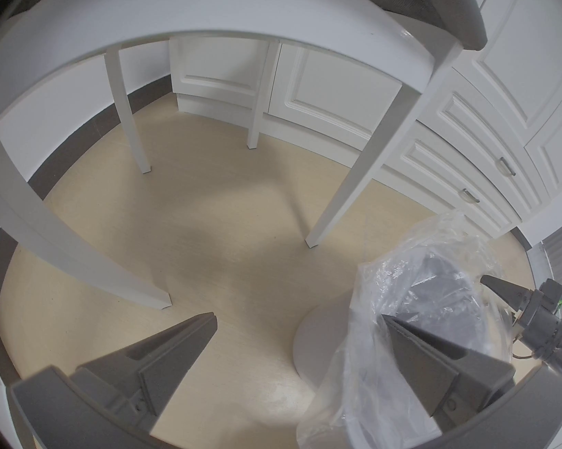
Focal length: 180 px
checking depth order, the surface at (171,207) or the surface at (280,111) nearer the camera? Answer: surface at (171,207)
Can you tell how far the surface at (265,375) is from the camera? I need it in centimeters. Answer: 25.1
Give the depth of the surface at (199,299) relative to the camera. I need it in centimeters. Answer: 30.3
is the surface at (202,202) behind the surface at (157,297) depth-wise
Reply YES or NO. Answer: YES
